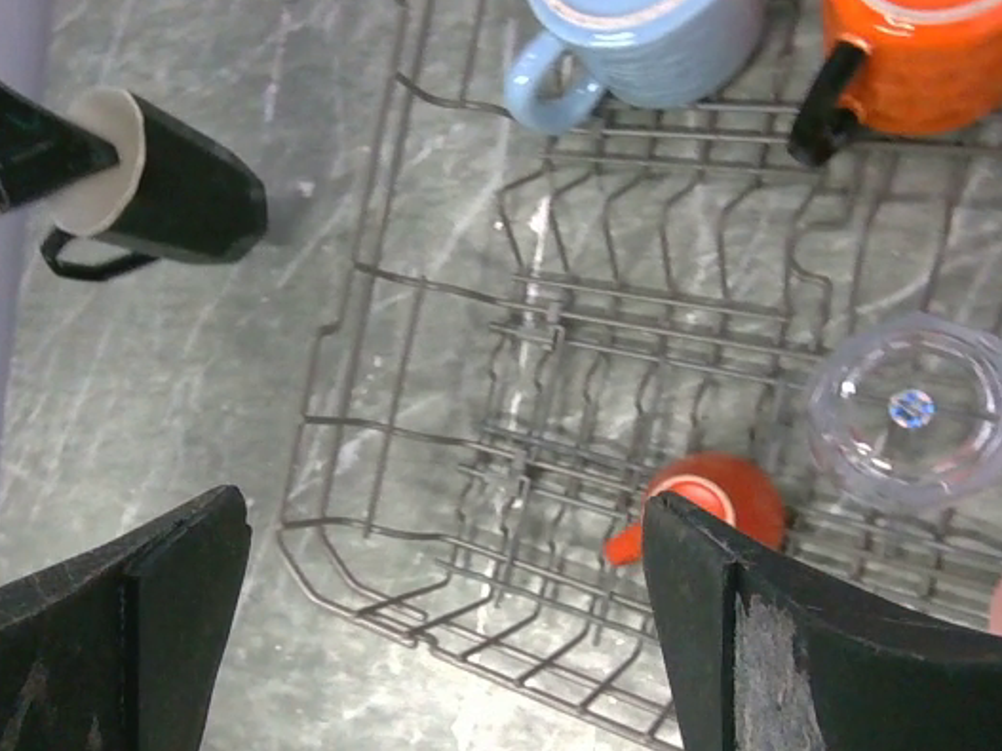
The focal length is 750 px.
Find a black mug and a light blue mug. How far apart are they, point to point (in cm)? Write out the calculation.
Black mug: at (181, 200), depth ≈ 42.4 cm
Light blue mug: at (658, 35), depth ≈ 30.4 cm
Gap across the image ≈ 24.4 cm
Depth gap = 42.4 − 30.4 = 12.0 cm
Distance = √(gap across the image² + depth gap²) = √(24.4² + 12.0²) = 27.2 cm
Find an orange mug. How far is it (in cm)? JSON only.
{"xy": [934, 44], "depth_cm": 26.1}
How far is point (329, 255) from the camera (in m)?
0.500
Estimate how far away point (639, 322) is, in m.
0.400
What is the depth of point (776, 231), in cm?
36.9
